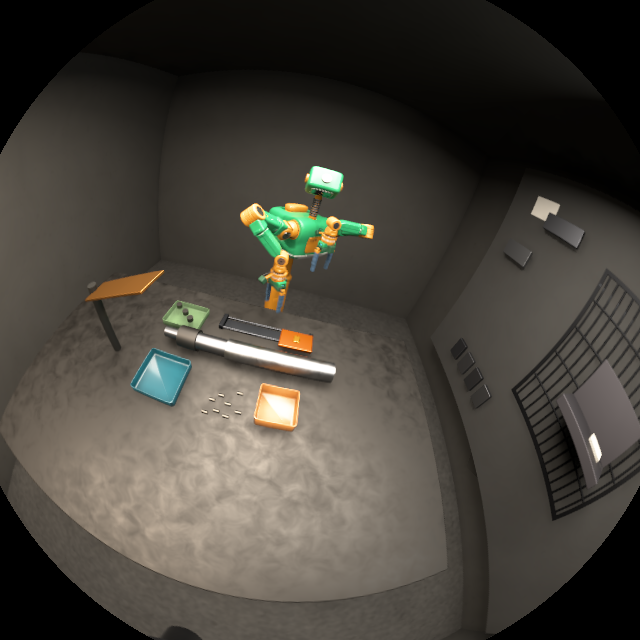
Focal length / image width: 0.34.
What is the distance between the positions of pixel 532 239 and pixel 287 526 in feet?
6.544

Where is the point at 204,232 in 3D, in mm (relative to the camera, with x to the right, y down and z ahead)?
(-1423, -1078, 2266)

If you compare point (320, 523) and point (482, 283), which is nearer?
point (320, 523)

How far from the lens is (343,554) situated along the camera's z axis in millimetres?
345

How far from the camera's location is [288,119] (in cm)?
147.6

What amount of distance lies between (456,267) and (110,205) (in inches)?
146.89

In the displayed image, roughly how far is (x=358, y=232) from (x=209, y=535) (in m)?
1.230

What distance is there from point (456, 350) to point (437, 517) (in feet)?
4.602

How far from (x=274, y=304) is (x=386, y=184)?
1.717m

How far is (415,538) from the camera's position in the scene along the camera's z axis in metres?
0.391

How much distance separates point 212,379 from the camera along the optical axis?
0.674 metres

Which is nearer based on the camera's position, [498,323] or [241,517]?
[241,517]

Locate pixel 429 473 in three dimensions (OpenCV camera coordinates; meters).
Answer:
(0.406, 0.569, 0.591)

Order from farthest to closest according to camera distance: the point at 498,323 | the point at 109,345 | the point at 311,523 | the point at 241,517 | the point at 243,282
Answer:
the point at 243,282 > the point at 498,323 > the point at 109,345 > the point at 311,523 > the point at 241,517

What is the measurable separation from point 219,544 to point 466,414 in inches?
66.76

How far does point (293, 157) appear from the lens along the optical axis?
5.750 feet

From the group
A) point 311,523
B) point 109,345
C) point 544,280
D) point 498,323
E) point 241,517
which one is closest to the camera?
point 241,517

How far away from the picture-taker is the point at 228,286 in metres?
2.447

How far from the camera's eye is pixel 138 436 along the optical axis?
42.5 cm

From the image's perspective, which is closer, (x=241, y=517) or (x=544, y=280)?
(x=241, y=517)

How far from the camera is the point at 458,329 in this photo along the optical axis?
1.635 meters

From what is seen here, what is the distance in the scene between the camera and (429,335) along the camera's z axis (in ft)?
7.786

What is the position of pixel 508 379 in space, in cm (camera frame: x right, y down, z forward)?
(123.7, 39.0, 100.8)
